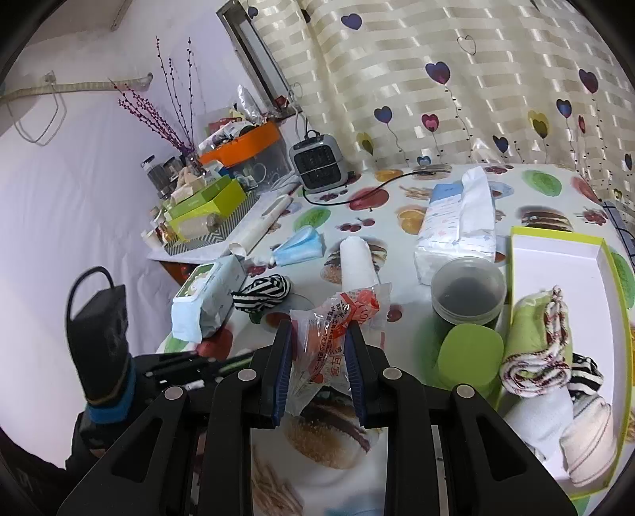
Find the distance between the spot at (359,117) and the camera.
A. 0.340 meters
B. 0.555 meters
B. 0.555 meters
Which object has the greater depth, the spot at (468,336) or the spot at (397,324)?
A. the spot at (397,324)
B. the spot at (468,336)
A. the spot at (397,324)
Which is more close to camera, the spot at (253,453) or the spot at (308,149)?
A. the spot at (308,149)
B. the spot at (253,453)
B. the spot at (253,453)
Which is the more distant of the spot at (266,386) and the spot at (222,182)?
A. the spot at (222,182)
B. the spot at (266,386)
A. the spot at (222,182)
